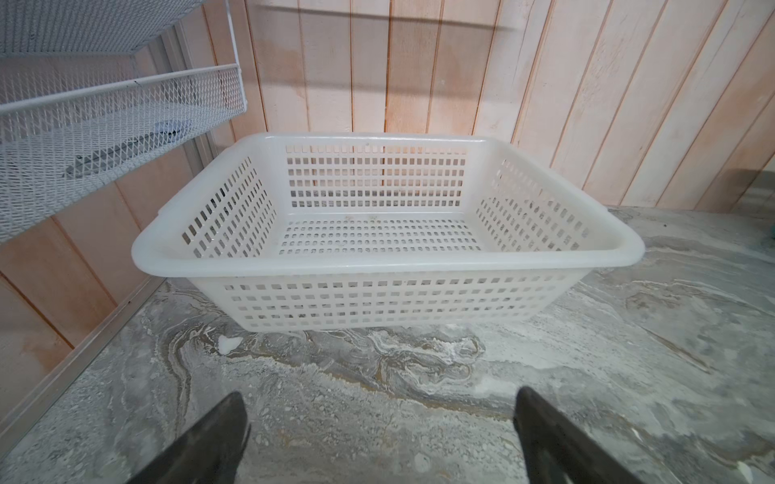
How much farther forward along the gripper's pointing direction is the white basket at x=321, y=230 than the fingertips? I need it in meters. Roughly is fine.
Answer: 0.28
gripper to the white basket at x=321, y=230: go left or go right?
Answer: left
